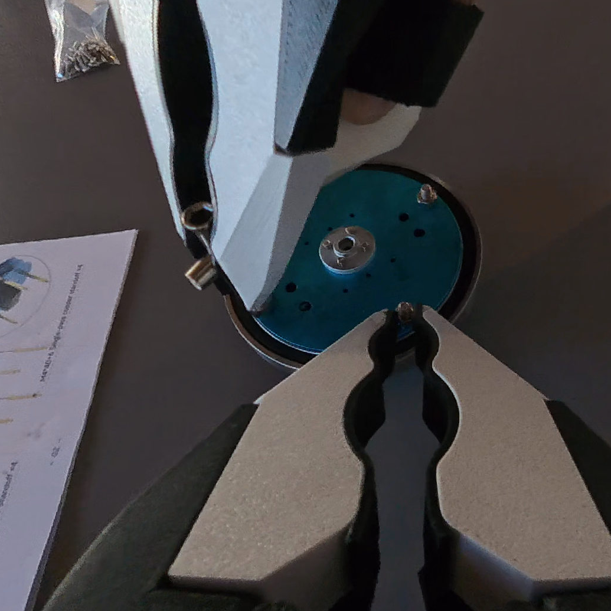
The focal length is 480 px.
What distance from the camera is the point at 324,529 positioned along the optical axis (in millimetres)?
69

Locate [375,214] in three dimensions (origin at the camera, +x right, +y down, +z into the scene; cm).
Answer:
(2.7, -3.2, 17.6)

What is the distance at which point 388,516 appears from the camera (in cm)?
14.6

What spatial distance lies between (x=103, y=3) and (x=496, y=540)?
378 millimetres

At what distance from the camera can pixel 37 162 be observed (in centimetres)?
30.0

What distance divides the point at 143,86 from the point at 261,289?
0.057m

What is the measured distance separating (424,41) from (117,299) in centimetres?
17.4

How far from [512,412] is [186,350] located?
0.148 metres

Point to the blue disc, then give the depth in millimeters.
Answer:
(382, 261), 167 millimeters

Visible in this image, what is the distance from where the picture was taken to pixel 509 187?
0.666 ft

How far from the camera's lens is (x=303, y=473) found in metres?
0.079

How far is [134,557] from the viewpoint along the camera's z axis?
0.071 metres

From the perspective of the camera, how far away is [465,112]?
235 mm

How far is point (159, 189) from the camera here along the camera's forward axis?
0.864 ft

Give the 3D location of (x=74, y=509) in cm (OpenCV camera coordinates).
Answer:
(-7.8, 7.3, 18.1)

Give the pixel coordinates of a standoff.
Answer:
(404,311)
